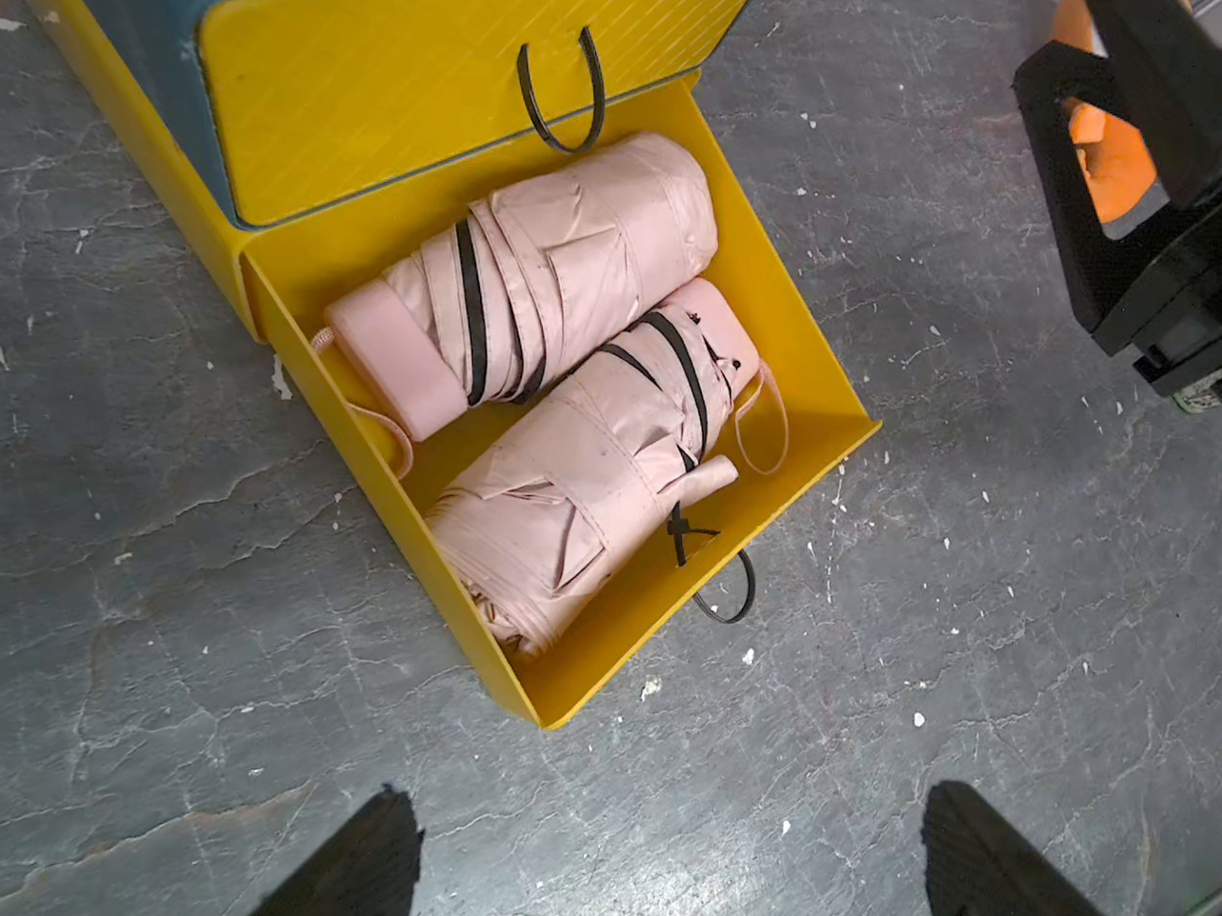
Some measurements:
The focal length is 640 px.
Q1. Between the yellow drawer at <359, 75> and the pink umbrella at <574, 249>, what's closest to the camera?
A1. The yellow drawer

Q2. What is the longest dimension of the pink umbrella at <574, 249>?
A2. ~15.7 centimetres

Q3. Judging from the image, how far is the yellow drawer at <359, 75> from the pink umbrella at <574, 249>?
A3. ~11.0 centimetres

